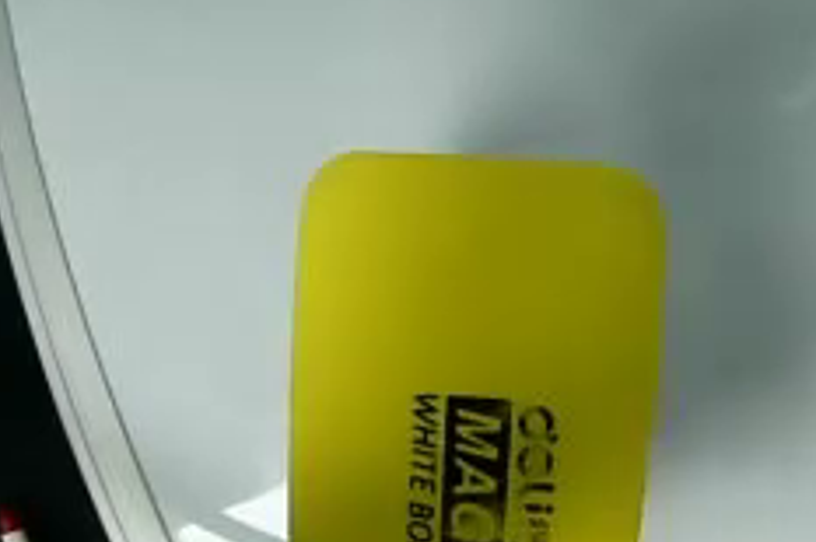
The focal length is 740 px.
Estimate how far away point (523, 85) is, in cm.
18.0
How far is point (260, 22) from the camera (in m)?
0.18
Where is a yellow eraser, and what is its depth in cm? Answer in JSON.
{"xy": [478, 295], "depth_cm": 8.8}
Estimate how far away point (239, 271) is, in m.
0.18
